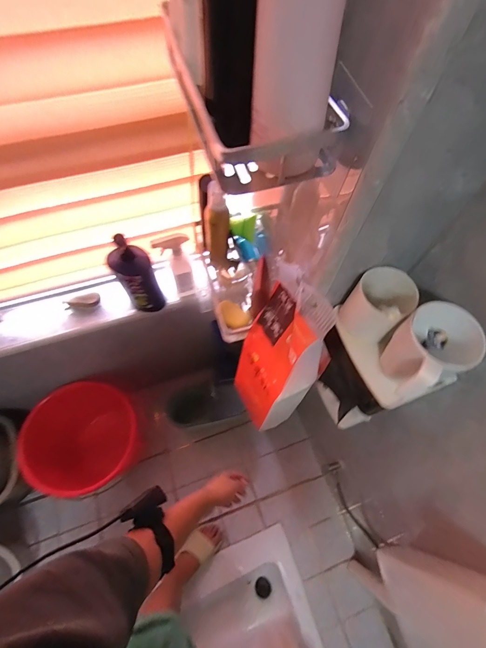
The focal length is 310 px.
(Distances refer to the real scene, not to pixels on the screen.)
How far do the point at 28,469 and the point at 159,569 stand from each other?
0.869m

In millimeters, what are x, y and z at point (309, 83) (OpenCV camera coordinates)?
(57, -204, 266)

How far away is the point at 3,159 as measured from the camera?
50.5 centimetres

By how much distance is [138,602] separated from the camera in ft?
1.335

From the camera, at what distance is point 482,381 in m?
0.446

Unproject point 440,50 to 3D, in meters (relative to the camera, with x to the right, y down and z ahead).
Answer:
(0.132, -0.182, 0.208)

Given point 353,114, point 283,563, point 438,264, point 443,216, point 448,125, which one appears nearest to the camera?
point 448,125

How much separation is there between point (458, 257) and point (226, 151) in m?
0.350

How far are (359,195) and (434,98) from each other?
9.8 centimetres

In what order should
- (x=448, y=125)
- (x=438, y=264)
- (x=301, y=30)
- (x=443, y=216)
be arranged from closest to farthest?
(x=301, y=30), (x=448, y=125), (x=443, y=216), (x=438, y=264)

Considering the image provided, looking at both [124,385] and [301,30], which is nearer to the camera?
[301,30]

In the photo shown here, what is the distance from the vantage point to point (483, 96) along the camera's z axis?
246 mm

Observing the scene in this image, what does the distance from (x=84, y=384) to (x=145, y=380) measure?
8.92 inches

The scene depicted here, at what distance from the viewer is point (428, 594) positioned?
0.889m

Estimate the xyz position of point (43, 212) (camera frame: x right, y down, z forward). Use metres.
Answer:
(-0.388, -0.216, 0.609)

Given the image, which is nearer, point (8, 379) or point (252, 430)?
point (8, 379)

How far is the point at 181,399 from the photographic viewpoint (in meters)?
1.315

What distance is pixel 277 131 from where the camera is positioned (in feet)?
0.963

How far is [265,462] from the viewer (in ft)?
4.431

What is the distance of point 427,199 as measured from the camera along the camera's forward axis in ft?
1.145

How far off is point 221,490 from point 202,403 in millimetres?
718

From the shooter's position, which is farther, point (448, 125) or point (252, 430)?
point (252, 430)

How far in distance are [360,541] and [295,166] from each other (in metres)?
1.410
